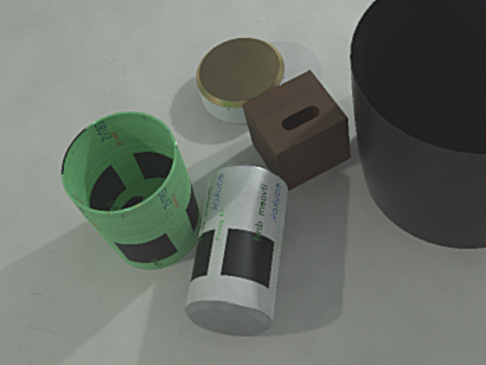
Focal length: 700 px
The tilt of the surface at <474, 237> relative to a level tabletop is 85°.
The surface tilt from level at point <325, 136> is 89°.
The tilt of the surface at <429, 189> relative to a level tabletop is 89°.
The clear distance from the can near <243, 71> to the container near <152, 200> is 77 mm.
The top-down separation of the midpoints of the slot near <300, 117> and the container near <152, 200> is 148 mm.
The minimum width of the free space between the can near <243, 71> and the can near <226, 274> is 77 mm.
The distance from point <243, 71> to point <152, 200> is 196 mm.
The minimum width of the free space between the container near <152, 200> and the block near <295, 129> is 68 mm.
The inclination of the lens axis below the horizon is 59°.
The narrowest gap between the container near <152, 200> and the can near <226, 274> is 9 mm.
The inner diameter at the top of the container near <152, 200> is 87 mm.
